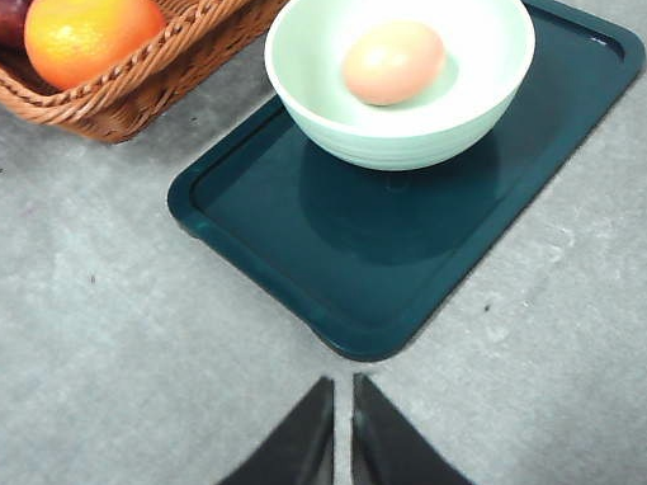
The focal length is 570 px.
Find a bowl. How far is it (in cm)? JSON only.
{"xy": [481, 22], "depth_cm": 31.6}
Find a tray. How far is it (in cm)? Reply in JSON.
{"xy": [358, 248], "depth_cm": 29.7}
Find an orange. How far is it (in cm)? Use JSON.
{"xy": [86, 22], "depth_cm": 31.5}
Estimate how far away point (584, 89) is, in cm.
33.8
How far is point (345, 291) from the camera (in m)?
0.285
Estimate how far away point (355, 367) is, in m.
0.269
